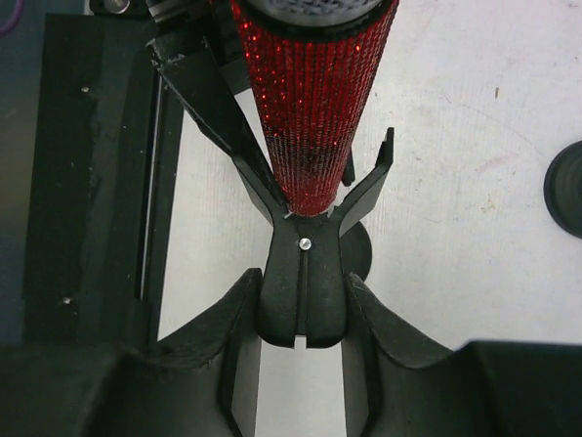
What's the distance from the claw tips to the glittery red microphone? No need to be exact. Don't use digits.
eight centimetres

